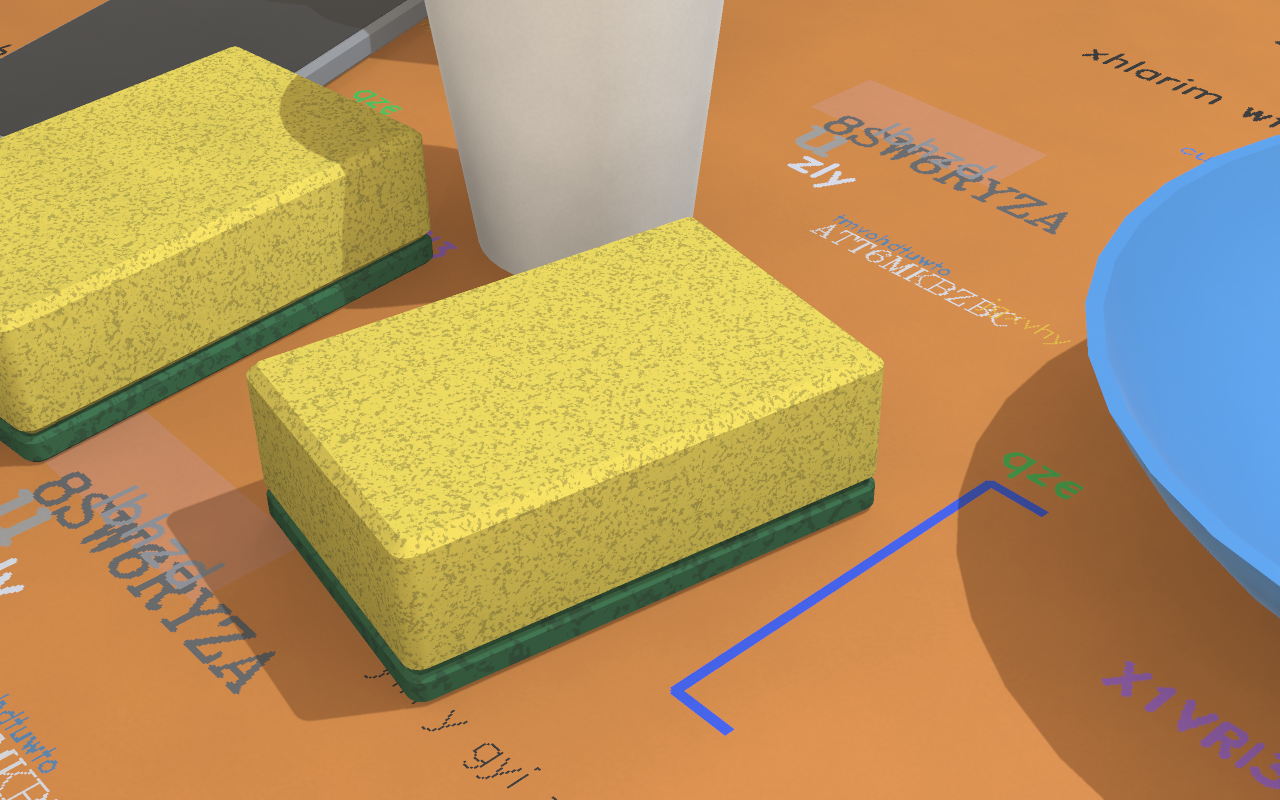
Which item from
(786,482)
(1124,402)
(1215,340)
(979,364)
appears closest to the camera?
(1124,402)

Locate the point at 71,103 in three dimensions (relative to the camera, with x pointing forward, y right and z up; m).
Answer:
(0.452, -0.140, 0.073)

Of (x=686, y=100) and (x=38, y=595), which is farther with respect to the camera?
(x=686, y=100)

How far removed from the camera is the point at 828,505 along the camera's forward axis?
1.064ft

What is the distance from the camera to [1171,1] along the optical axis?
0.511 m

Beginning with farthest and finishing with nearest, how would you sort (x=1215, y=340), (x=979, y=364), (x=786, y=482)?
(x=979, y=364) > (x=1215, y=340) > (x=786, y=482)

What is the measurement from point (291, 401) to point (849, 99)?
209 millimetres

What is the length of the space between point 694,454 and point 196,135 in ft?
0.487

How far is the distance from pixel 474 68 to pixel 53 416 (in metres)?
0.106

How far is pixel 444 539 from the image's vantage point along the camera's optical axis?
0.278m

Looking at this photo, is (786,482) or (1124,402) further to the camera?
(786,482)

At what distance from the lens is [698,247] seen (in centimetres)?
34.3

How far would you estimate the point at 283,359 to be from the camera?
315 millimetres

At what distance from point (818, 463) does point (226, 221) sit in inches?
4.99

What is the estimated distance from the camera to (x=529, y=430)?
0.976ft

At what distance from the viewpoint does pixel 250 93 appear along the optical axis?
15.78 inches

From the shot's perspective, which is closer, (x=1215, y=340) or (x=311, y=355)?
(x=311, y=355)

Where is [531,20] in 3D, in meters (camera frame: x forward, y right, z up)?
(0.352, -0.021, 0.072)

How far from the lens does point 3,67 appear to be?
0.469m

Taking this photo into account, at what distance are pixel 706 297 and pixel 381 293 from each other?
9.3 cm

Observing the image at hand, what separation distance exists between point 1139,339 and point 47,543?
0.644ft

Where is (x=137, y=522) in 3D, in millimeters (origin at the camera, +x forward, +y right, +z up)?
(332, -91, -22)

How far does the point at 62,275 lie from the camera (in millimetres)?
340
